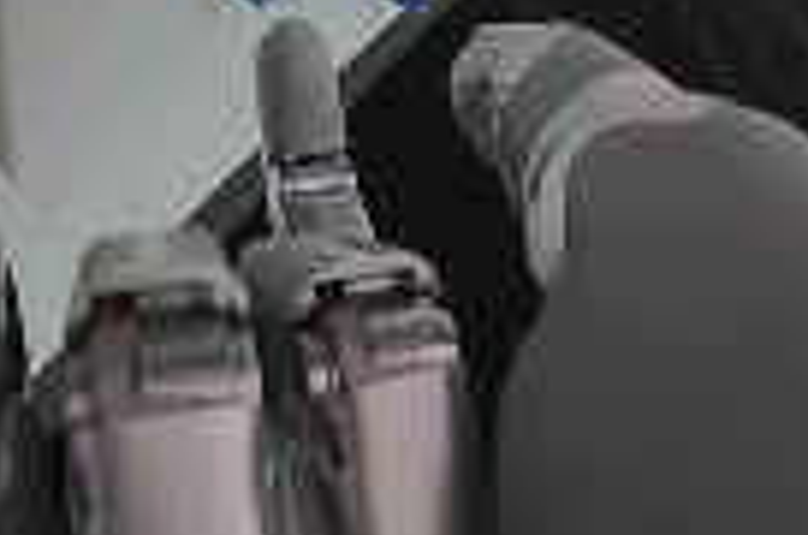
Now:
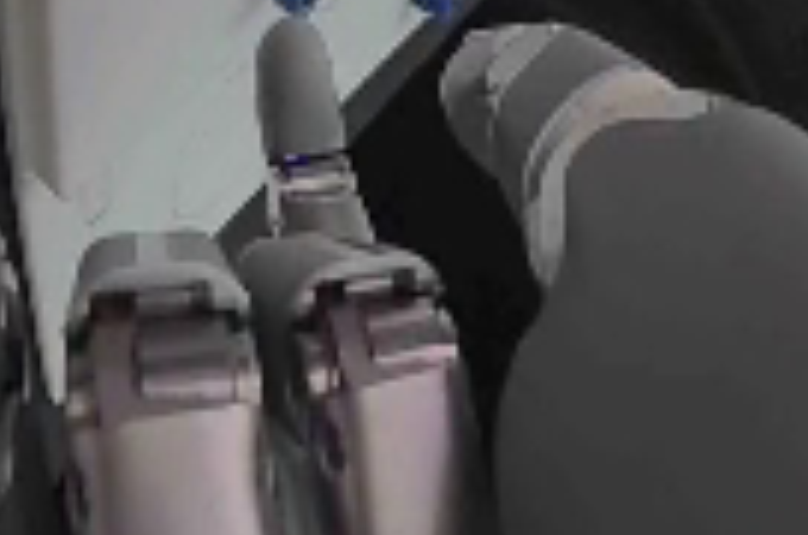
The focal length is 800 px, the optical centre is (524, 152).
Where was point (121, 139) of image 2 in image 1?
[76, 124]
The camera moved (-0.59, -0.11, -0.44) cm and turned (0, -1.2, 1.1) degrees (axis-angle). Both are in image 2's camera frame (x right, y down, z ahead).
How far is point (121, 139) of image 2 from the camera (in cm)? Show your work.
Match in image 1: (76, 124)
Lens distortion: too large to triangulate
Estimated depth: about 18.8 cm
